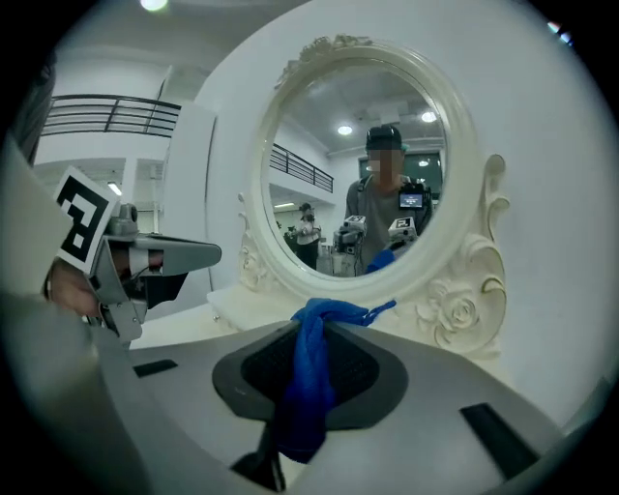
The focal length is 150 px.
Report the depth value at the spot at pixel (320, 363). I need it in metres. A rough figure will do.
Approx. 0.09 m.
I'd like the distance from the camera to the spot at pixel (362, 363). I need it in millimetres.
Approx. 61 mm.
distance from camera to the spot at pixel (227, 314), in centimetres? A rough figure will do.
Approx. 27 cm.
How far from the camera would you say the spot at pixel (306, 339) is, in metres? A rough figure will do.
Approx. 0.09 m.
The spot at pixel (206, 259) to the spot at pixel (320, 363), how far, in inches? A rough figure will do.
Approx. 7 in.
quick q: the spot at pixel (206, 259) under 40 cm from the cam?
Yep.
